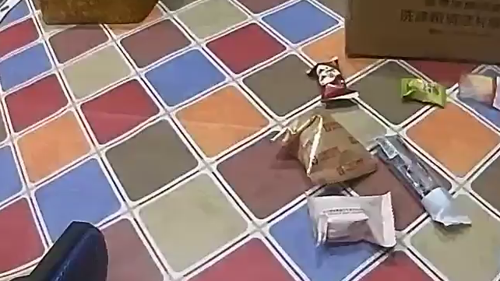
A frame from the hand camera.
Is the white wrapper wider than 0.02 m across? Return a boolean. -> true
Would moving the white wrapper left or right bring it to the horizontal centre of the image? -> left
